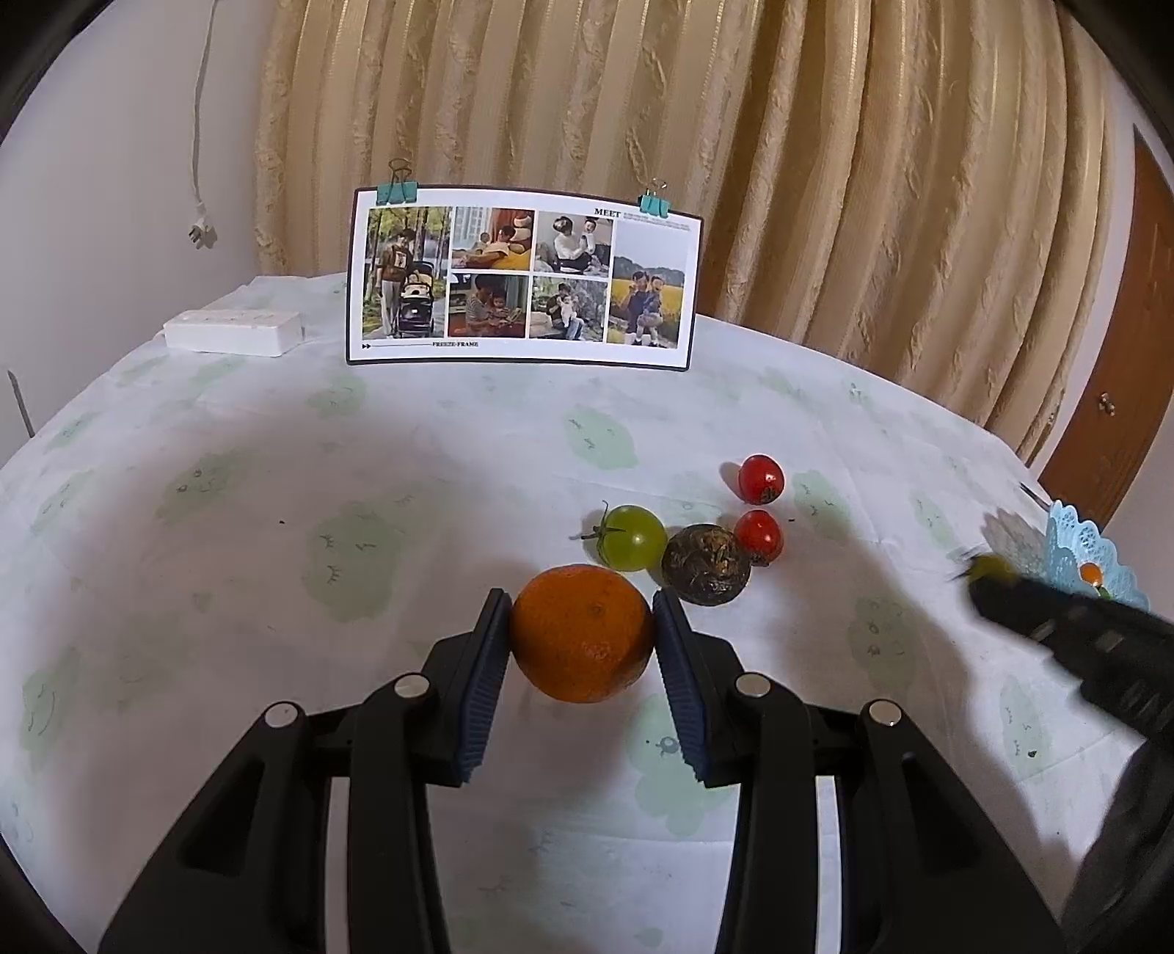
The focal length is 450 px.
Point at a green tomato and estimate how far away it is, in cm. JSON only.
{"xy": [632, 536], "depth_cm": 19.0}
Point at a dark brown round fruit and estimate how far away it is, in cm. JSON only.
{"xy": [706, 563], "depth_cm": 18.4}
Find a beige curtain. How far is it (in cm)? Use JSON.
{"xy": [734, 147], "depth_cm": 62.8}
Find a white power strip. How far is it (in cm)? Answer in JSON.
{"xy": [232, 332], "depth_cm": 30.5}
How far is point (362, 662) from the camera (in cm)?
14.2
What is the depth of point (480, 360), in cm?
34.7
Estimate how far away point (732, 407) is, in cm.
35.3
